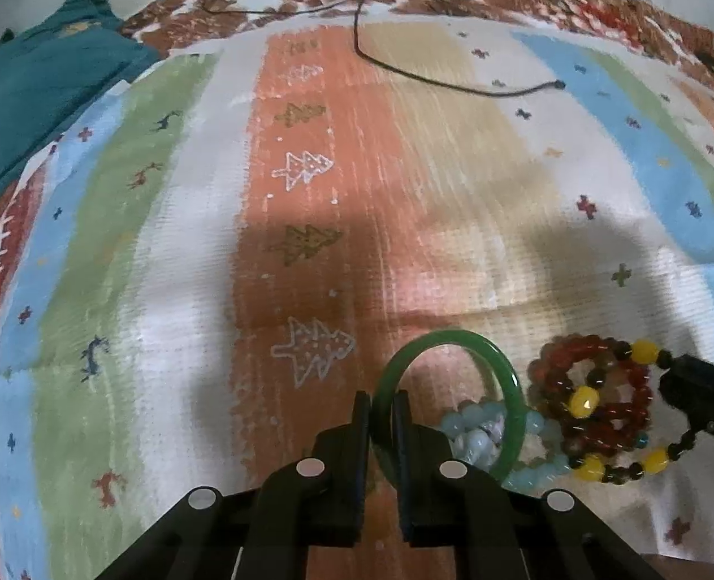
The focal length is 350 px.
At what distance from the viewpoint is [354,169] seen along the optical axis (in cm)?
22.2

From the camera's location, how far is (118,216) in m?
0.225

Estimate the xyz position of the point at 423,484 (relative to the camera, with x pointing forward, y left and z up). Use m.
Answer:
(0.072, -0.015, -0.046)

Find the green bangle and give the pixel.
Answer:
[510, 398]

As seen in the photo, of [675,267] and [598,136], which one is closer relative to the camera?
[675,267]

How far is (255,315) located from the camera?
0.577 feet

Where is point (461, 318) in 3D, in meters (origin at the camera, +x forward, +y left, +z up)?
(0.172, -0.053, -0.014)

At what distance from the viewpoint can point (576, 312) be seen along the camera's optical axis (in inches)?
6.57

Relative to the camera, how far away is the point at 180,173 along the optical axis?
23.6cm

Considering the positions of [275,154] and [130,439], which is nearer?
[130,439]

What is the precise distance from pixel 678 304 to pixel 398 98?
10.42 inches

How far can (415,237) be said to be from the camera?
19.4 cm

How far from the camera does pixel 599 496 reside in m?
0.121

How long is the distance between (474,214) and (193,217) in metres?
0.180

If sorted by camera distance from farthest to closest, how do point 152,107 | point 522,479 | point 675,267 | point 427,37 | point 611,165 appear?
point 427,37, point 152,107, point 611,165, point 675,267, point 522,479

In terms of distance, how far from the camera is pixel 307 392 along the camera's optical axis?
0.158 meters

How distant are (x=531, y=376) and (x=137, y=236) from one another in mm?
262

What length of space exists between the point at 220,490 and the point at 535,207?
24.1 cm

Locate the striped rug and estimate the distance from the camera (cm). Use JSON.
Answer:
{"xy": [148, 262], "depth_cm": 19.6}
